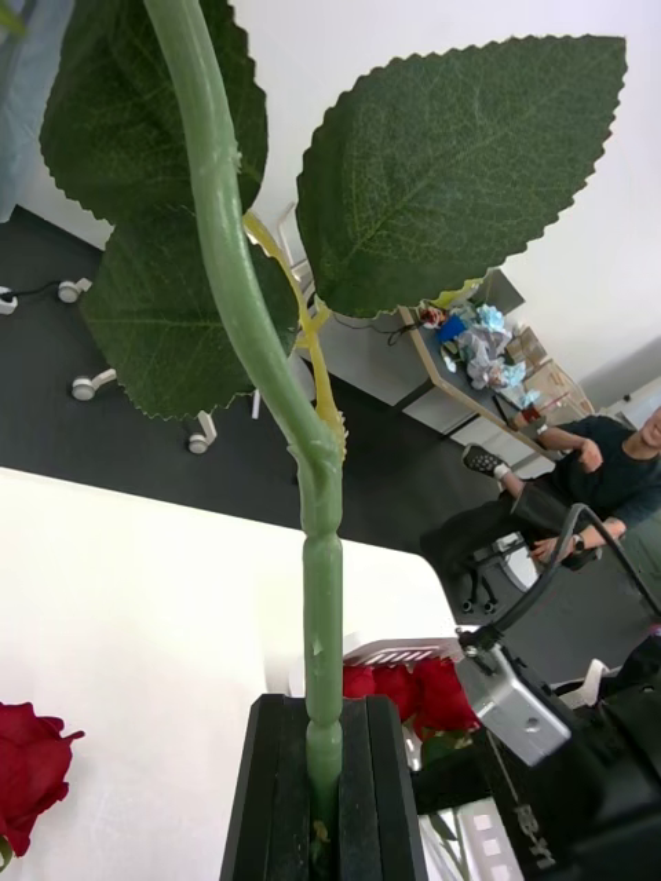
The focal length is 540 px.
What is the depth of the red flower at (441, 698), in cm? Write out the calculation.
Actual size ≈ 8.3 cm
Edges: (434, 659), (447, 730)
Apparent size = √((447 - 434)² + (730 - 659)²) = 72 px
Distance = focal length × actual size / apparent size = 540 × 8.3 / 72 = 62.2 cm
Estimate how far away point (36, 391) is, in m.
1.489
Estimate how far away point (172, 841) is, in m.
0.419
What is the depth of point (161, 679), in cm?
48.8
